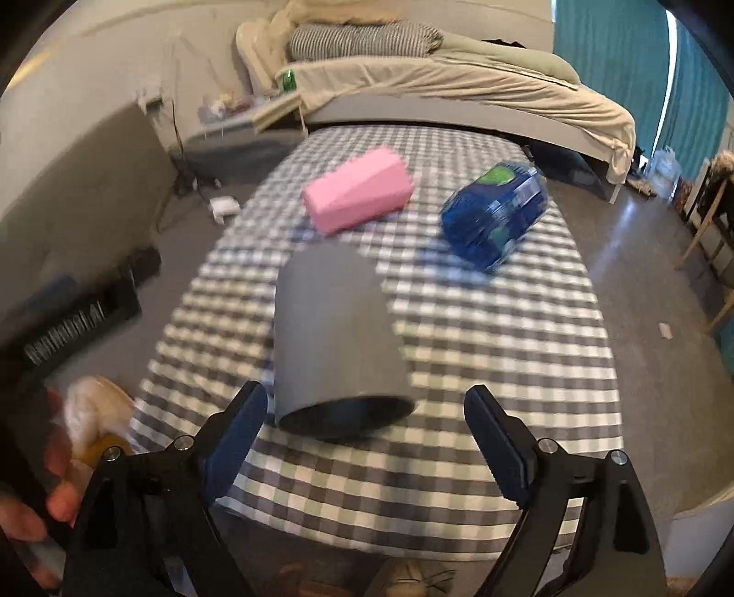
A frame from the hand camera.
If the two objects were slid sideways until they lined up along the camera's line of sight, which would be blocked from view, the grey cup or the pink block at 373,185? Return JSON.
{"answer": "the pink block"}
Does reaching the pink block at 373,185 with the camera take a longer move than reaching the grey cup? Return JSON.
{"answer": "yes"}
